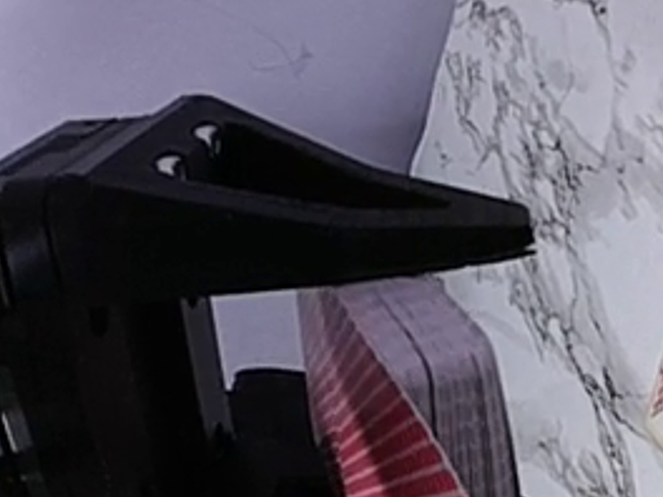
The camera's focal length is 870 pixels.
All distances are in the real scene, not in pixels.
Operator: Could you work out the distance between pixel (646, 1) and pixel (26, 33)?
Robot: 40.7 cm
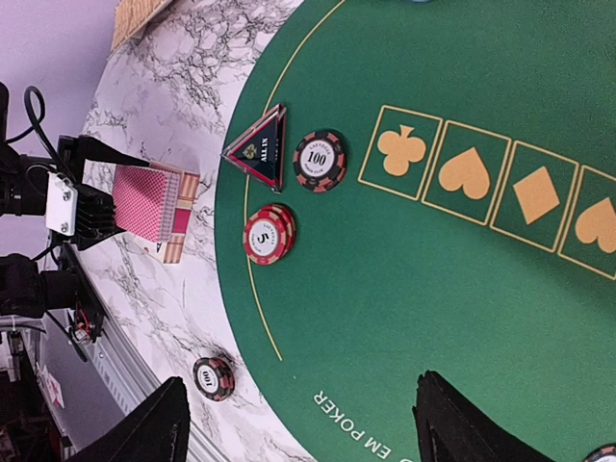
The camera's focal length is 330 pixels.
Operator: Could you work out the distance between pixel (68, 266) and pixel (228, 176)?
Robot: 39.1 cm
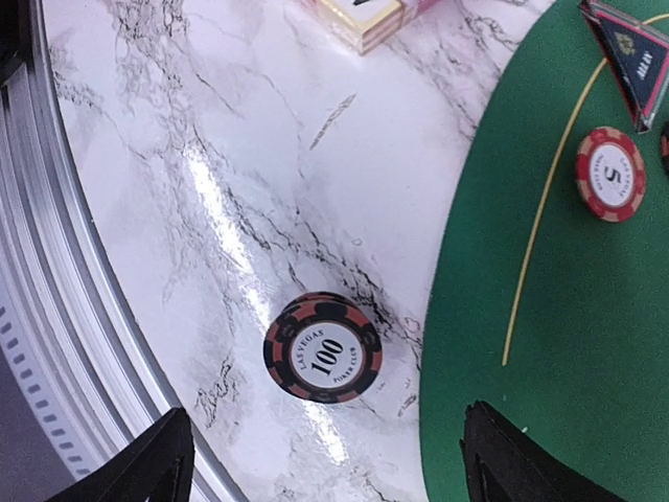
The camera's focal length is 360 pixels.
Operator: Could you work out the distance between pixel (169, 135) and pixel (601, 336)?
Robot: 21.8 cm
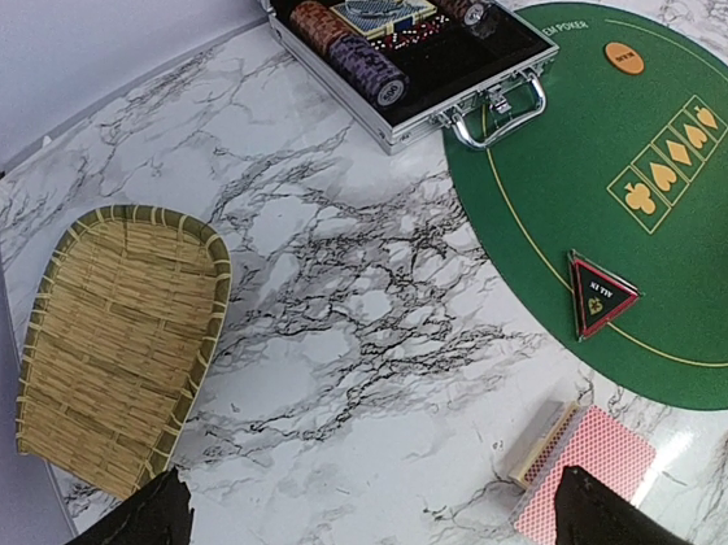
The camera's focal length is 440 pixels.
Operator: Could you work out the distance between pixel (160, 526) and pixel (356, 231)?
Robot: 26.7 cm
